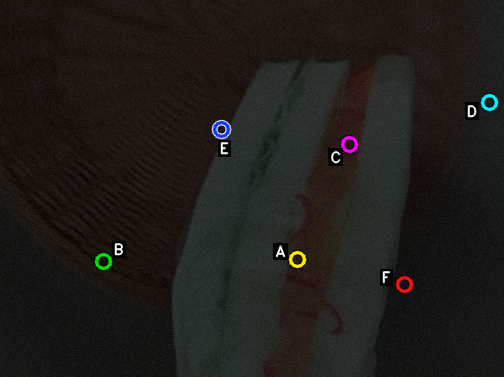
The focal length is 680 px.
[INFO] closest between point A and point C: point A
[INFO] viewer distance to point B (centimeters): 41
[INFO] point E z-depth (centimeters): 41
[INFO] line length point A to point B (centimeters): 27
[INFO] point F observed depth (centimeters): 40
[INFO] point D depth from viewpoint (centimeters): 37
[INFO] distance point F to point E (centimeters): 14
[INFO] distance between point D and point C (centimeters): 21
